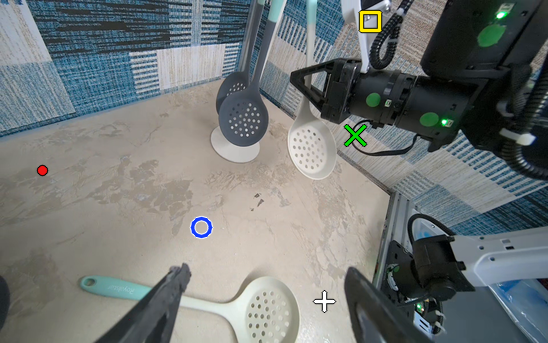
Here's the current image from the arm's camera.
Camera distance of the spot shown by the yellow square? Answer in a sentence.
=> It's 212 mm away.
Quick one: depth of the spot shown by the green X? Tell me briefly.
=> Close to 657 mm.
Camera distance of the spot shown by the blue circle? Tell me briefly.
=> About 376 mm.
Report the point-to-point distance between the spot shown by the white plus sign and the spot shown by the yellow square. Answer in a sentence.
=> My estimate is 420 mm.
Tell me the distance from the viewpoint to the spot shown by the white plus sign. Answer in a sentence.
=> The depth is 366 mm.
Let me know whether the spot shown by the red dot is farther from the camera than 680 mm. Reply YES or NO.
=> NO.
